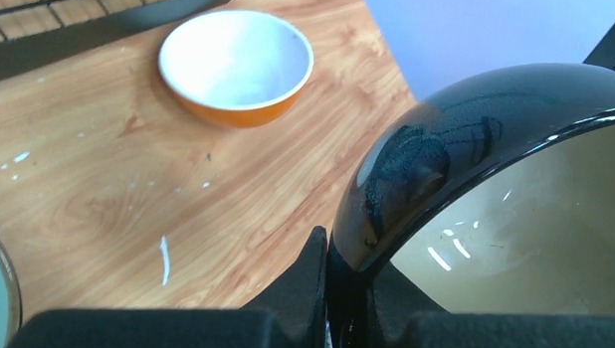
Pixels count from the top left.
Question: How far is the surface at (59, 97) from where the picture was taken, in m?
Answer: I'd say 0.292 meters.

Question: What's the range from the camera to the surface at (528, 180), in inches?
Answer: It's about 5.3 inches away.

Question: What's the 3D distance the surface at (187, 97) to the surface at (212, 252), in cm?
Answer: 11.8 centimeters

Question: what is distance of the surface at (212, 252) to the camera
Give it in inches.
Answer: About 13.4 inches from the camera.

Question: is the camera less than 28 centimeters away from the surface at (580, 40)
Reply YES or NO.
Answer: NO

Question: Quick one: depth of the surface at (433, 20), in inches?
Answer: Depth: 28.0 inches.

